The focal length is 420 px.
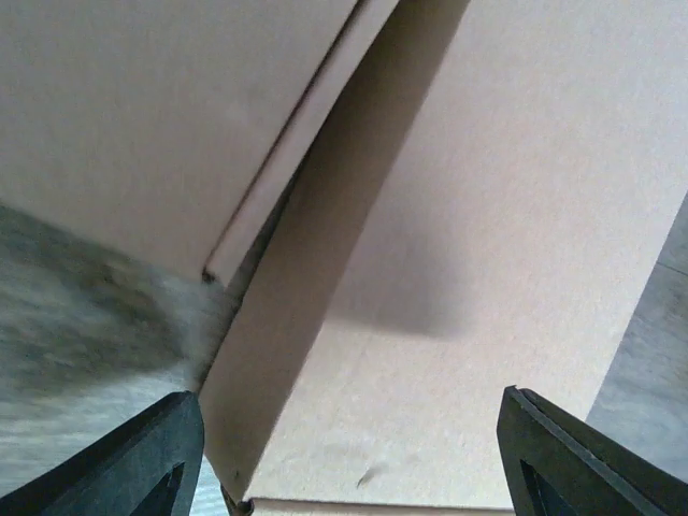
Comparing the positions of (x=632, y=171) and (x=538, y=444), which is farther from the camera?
(x=632, y=171)

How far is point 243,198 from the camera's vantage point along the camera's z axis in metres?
0.076

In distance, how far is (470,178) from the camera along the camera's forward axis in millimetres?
98

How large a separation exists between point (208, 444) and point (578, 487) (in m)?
0.077

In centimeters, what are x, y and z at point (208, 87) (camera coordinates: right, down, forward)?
(-2.3, -2.8, 6.8)

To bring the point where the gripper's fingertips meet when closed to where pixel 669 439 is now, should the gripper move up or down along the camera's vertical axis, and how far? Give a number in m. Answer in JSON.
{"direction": "down", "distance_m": 0.094}

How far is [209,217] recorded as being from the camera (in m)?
0.073

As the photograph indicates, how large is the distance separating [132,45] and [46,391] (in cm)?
7.9

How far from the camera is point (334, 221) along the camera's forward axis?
0.301 ft

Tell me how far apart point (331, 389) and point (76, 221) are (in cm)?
5.7

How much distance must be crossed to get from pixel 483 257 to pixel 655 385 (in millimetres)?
245

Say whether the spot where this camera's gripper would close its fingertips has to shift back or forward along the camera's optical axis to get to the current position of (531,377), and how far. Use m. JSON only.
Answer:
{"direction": "forward", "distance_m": 0.033}

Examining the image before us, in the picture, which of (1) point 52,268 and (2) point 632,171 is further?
(2) point 632,171

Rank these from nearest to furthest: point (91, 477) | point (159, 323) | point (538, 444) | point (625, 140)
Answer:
point (91, 477) → point (538, 444) → point (159, 323) → point (625, 140)

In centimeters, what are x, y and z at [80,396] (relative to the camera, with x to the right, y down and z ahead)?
(-6.3, 3.2, 9.8)

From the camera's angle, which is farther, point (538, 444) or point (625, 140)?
point (625, 140)

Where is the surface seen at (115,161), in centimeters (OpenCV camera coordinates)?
(-3.6, -1.5, 6.4)

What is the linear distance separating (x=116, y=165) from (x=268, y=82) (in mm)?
28

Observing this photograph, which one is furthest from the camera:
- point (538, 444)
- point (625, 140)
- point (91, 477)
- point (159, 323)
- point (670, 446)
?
point (670, 446)

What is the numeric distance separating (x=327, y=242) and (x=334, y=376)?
29 millimetres

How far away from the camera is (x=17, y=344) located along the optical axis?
0.294ft

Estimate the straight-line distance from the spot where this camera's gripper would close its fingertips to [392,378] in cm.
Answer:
1.3

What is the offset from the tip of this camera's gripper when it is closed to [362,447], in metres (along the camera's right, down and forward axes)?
(0.003, 0.009, 0.004)

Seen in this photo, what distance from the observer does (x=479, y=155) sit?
0.098 meters

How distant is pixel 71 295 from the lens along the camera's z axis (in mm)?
93

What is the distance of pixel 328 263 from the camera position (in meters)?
0.089

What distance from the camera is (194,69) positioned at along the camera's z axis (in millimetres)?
66
